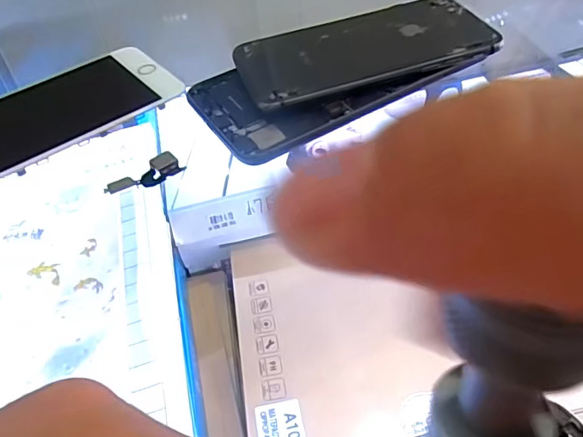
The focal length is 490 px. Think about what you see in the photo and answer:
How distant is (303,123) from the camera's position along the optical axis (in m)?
0.239

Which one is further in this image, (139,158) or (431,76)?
(139,158)

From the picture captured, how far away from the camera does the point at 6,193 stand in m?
0.377

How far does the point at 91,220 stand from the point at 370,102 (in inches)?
8.80

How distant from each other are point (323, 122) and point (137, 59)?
13.3 cm

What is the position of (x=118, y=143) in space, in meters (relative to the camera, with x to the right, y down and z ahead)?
(-0.147, -0.064, 0.414)

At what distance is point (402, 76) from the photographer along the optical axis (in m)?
0.251

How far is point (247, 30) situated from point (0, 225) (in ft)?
1.465

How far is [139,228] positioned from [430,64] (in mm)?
222

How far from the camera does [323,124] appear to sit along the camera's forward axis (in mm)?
238

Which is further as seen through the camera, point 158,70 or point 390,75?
point 158,70

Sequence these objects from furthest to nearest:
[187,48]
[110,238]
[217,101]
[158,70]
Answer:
[187,48] > [110,238] > [158,70] > [217,101]

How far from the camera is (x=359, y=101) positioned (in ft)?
0.806

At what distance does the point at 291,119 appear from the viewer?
242mm

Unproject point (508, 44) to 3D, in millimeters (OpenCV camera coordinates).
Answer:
(333, -267, 747)

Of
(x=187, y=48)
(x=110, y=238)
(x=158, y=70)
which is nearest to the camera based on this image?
(x=158, y=70)

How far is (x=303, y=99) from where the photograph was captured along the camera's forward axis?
9.43 inches

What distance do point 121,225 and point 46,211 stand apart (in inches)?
2.40

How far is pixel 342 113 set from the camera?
24.2 cm

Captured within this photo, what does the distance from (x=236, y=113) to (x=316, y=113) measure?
0.135 ft

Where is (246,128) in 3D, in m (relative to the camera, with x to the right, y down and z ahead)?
(-0.022, -0.044, 0.241)

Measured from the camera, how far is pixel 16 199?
37.1 centimetres

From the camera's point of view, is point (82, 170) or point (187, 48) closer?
point (82, 170)
